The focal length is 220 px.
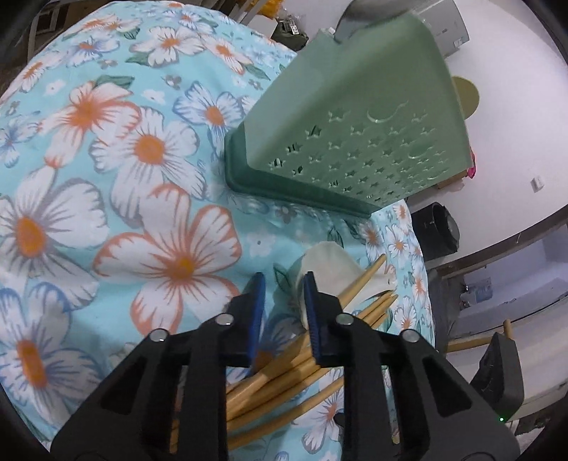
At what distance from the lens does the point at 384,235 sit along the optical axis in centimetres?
25.4

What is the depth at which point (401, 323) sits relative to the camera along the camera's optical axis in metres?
0.215

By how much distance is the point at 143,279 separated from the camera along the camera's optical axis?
0.077 meters

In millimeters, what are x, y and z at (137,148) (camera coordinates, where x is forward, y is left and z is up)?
(81, 69, 36)

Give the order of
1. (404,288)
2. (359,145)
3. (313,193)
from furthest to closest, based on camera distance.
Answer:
1. (404,288)
2. (313,193)
3. (359,145)

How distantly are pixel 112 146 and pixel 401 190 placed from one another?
23.0 cm

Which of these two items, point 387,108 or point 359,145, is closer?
point 387,108

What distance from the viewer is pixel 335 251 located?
0.497 ft

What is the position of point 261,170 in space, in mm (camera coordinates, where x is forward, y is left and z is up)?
(130, 15, 34)

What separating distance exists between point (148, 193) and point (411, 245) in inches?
13.32

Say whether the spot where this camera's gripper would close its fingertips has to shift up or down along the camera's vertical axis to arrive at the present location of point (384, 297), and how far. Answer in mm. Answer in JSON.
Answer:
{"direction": "down", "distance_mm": 39}

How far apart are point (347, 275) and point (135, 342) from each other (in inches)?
5.68

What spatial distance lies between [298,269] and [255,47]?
27.3 cm

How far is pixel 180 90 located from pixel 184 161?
0.065 m

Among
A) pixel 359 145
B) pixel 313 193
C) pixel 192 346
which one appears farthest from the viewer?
pixel 313 193

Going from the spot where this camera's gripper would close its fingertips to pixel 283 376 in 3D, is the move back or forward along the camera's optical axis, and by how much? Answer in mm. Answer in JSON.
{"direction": "back", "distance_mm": 30}

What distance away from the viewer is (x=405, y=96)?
0.081 metres

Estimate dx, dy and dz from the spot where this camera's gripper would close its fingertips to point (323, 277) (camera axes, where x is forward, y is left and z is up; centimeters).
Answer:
(1.4, -2.6, 0.0)

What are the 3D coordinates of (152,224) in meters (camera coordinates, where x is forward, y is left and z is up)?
(0.077, 0.054, 0.001)

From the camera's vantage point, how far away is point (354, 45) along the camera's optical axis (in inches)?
2.60

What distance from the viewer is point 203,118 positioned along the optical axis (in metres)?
0.126

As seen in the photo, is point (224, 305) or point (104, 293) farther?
point (224, 305)

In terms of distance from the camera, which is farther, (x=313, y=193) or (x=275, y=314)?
(x=313, y=193)

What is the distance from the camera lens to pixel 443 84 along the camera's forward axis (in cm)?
6.9

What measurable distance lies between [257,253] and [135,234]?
6.0 cm

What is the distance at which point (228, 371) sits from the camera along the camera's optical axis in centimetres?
8.7

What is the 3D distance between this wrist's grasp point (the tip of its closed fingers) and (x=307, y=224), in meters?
0.049
